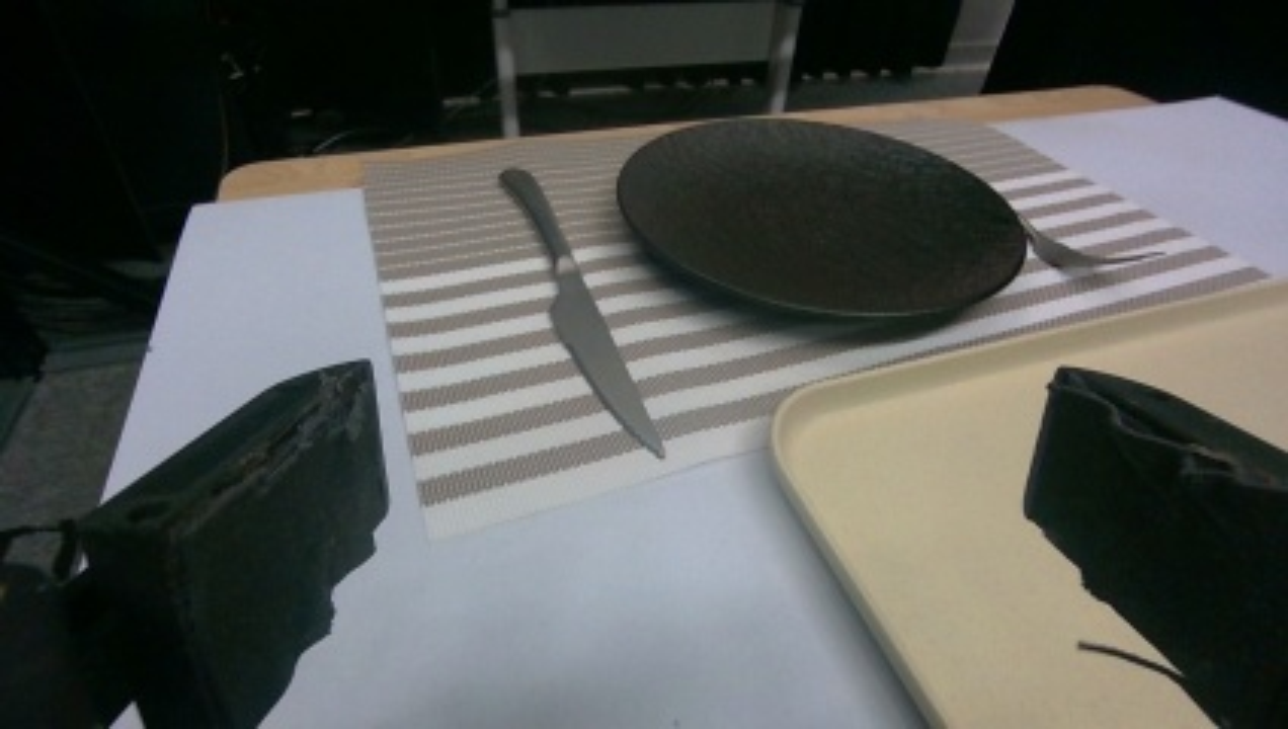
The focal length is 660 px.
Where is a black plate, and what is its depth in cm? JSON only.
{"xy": [806, 214], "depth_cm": 36.2}
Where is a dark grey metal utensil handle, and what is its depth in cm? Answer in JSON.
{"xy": [520, 183], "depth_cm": 37.8}
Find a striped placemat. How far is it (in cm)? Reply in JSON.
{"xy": [520, 448], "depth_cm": 23.7}
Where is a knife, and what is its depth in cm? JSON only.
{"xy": [584, 332], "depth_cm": 28.5}
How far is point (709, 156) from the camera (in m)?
0.392
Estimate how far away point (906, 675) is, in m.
0.173
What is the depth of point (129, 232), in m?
1.105
